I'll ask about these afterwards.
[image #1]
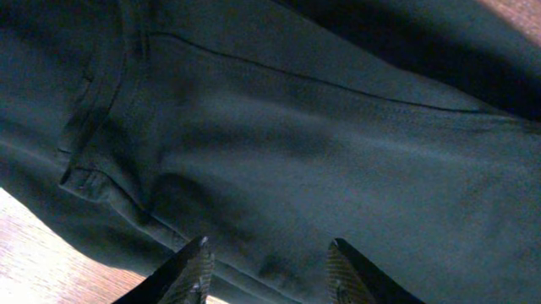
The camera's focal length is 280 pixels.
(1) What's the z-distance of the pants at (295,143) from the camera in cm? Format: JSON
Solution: {"estimate_cm": 15.3}
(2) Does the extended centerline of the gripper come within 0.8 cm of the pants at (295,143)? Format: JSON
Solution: {"estimate": false}
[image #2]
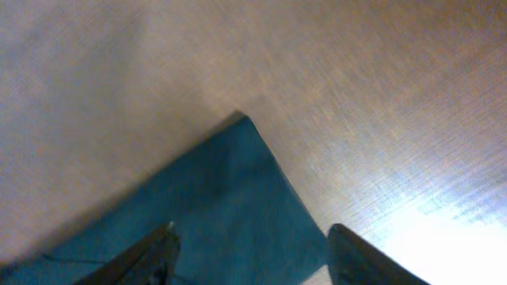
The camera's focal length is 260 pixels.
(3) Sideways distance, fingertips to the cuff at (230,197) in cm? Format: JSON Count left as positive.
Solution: {"left_cm": 1.6}
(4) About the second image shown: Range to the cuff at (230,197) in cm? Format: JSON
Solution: {"estimate_cm": 18.9}
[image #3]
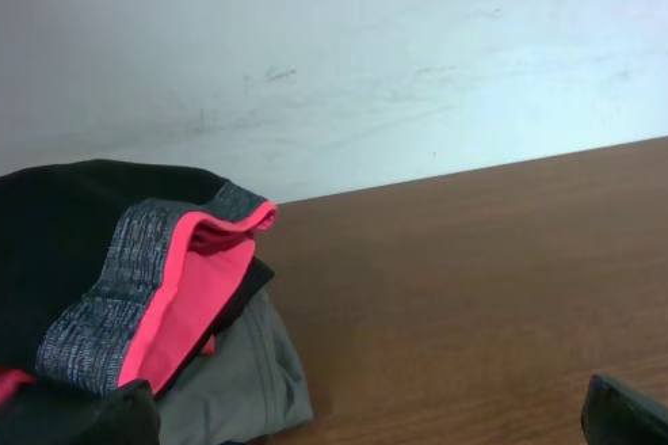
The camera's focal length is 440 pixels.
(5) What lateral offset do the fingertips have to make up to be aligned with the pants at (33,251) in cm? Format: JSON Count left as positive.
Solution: {"left_cm": 17.9}
